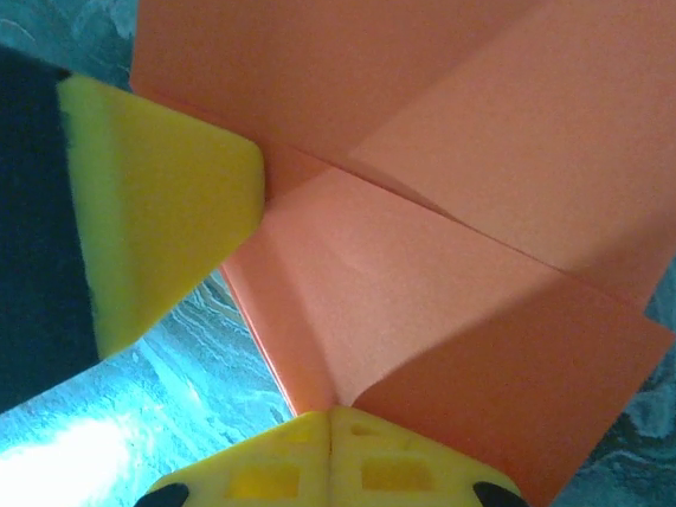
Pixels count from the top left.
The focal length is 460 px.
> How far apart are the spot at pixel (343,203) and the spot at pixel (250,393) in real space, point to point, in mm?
About 52 mm, straight-line.
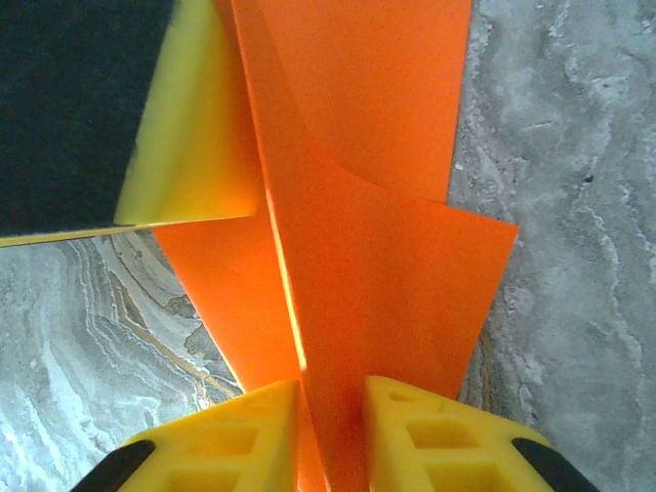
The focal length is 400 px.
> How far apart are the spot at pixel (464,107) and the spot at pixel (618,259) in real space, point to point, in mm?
About 49 mm, straight-line.
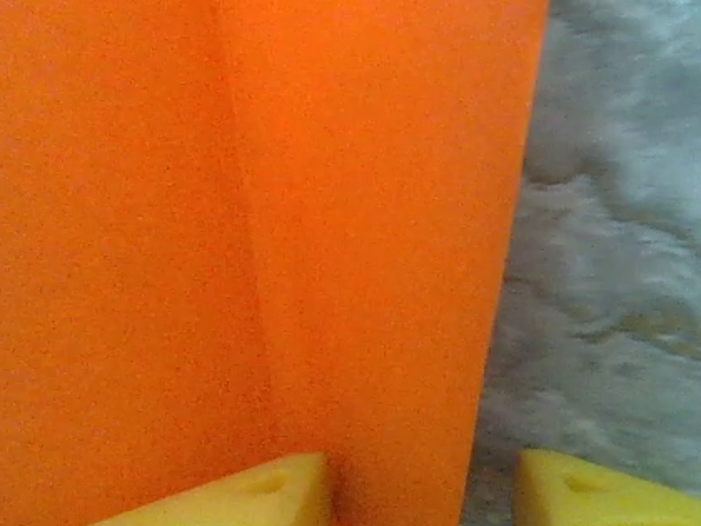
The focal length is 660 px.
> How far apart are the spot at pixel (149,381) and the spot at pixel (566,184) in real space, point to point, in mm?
About 66 mm, straight-line.
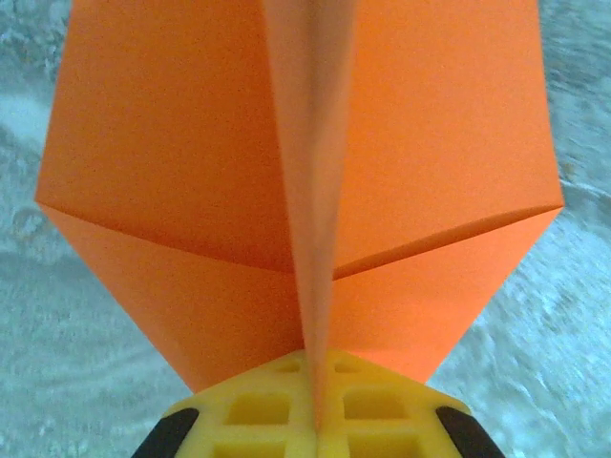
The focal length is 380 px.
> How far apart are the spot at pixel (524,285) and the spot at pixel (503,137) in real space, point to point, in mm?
About 74 mm, straight-line.
